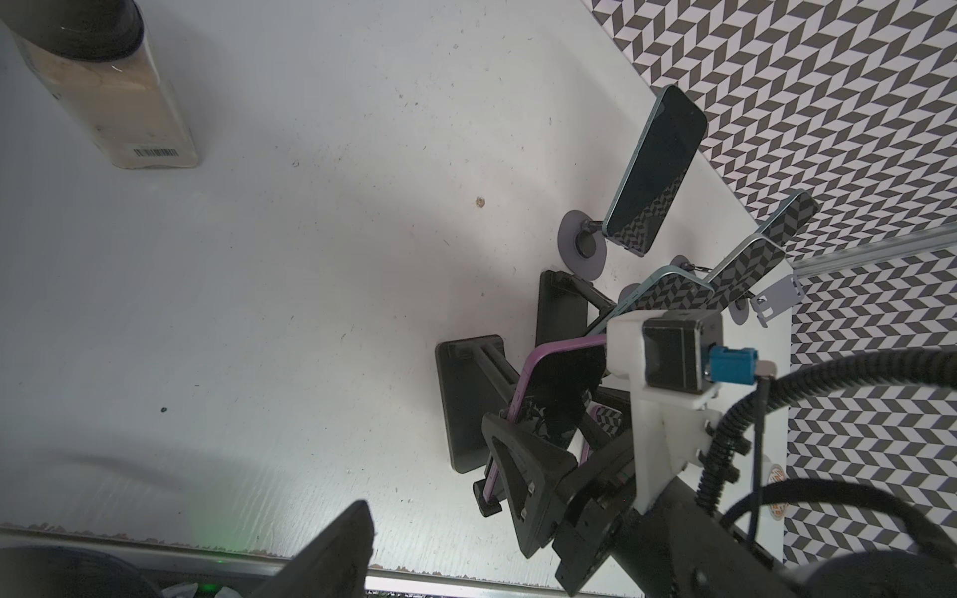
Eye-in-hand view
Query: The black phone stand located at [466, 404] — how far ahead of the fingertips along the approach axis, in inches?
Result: Approx. 7.6in.
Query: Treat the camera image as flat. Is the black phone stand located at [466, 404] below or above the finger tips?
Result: In the camera image, the black phone stand located at [466, 404] is above the finger tips.
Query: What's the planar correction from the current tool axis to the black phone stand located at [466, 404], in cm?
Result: Move 4.3cm left and 11.8cm down.
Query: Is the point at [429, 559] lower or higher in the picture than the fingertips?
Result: In the picture, the point at [429, 559] appears lower than the fingertips.
